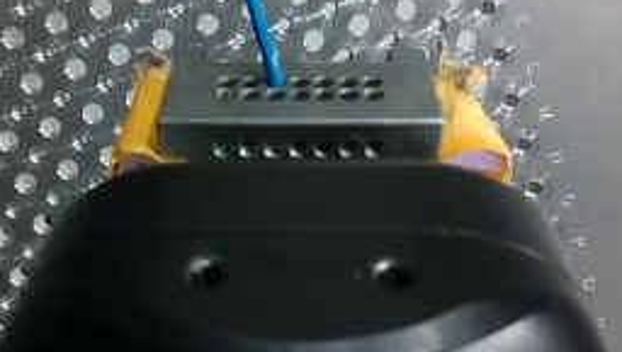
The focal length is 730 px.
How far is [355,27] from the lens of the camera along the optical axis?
301 mm

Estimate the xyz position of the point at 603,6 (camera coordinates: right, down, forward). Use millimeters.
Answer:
(118, -69, 300)

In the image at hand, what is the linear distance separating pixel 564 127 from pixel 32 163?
230 mm

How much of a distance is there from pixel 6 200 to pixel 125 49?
0.088 metres

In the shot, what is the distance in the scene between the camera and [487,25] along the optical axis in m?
0.301

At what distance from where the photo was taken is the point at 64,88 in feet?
1.006

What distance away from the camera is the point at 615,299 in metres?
0.334

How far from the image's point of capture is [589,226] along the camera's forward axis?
0.325 metres

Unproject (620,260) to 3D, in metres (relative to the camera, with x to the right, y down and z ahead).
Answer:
(0.135, 0.037, 0.329)

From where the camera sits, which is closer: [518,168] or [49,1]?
[49,1]

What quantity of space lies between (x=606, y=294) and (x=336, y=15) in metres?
0.172

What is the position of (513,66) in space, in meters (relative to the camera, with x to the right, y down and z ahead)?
(0.084, -0.046, 0.306)

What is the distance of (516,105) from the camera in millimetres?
311

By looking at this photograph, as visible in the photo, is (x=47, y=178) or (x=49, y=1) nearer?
(x=49, y=1)

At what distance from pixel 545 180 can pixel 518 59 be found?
0.178 ft

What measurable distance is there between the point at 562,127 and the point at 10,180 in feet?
0.788

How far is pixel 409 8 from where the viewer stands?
0.985 feet

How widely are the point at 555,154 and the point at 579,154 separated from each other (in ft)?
0.033

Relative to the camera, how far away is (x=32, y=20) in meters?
0.299

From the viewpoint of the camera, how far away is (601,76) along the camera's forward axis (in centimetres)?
30.7
